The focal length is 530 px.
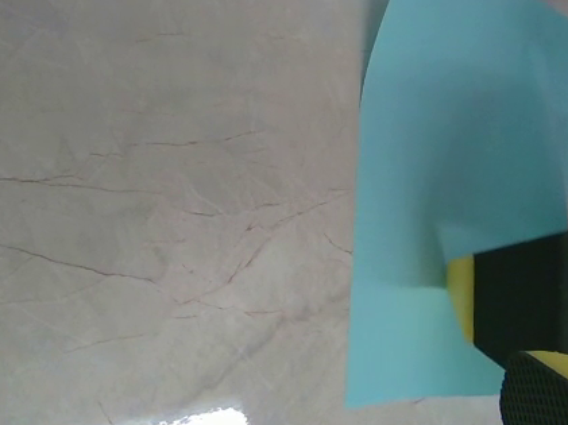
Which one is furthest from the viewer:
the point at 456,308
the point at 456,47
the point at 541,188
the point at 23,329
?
the point at 541,188

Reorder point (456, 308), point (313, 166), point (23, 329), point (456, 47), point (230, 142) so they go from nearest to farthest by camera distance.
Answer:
point (23, 329), point (230, 142), point (313, 166), point (456, 308), point (456, 47)

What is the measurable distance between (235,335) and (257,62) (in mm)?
94

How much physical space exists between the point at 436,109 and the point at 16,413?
0.657ft

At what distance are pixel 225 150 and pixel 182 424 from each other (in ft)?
0.293

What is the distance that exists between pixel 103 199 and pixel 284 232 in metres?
0.068

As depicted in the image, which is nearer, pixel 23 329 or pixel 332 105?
pixel 23 329

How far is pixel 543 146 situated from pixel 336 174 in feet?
0.505

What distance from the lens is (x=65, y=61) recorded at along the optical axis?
0.463ft

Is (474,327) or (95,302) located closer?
(95,302)

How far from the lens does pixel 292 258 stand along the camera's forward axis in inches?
7.68

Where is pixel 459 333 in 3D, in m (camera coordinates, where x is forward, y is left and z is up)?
(0.259, -0.081, -0.056)

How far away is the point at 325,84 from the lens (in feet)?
0.659

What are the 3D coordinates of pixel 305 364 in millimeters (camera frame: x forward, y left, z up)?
(201, -8, -56)

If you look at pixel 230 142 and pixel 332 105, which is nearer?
pixel 230 142

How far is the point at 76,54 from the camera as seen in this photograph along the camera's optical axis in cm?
14.3

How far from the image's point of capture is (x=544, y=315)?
19.0 cm

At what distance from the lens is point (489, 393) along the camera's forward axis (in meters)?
0.276

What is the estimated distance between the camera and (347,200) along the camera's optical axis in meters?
0.210

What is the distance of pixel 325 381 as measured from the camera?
0.208 metres

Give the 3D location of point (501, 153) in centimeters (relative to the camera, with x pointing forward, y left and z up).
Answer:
(27.4, -10.9, 3.0)

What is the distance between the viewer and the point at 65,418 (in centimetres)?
14.8

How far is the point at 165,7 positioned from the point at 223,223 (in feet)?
0.234
